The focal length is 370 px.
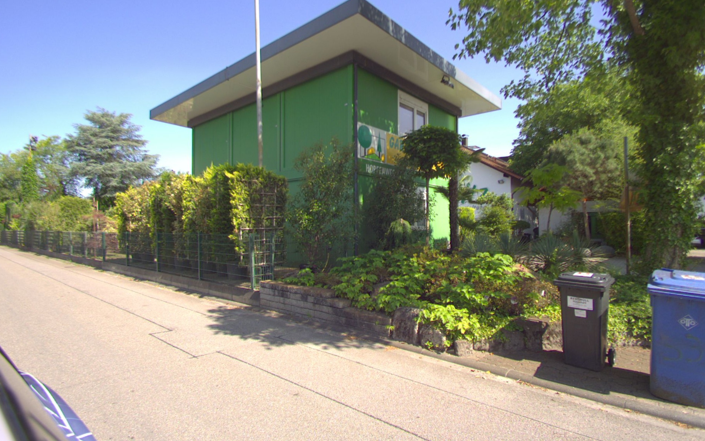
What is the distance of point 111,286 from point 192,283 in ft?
9.42

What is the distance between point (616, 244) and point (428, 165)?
12.4 metres

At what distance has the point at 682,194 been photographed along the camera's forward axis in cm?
570

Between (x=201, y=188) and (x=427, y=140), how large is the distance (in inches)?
237

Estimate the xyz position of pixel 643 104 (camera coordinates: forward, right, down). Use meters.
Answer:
(5.77, 4.49, -1.74)

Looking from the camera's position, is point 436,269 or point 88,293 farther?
point 88,293

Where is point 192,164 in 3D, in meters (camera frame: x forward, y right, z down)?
(15.36, -6.69, -2.26)

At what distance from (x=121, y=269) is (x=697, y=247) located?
1450cm

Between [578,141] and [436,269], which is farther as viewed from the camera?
[578,141]

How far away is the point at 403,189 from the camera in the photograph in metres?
9.37

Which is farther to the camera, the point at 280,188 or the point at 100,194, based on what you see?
the point at 100,194

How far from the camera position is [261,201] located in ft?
26.1

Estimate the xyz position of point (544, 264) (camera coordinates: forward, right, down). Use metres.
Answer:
(6.97, 3.59, 0.80)

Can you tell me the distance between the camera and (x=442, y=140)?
971 centimetres

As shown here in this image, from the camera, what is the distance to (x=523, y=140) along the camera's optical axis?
3241 cm

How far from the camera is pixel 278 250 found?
8206mm

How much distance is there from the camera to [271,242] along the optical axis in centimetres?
810

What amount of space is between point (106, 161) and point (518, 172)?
52.0 metres

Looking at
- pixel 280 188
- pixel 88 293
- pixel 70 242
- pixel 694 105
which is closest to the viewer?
pixel 694 105

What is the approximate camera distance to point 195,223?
9.28 metres

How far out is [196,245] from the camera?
9385mm

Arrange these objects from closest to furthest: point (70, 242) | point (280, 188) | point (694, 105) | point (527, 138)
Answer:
point (694, 105) → point (280, 188) → point (70, 242) → point (527, 138)

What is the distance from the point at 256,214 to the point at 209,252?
1.94 meters
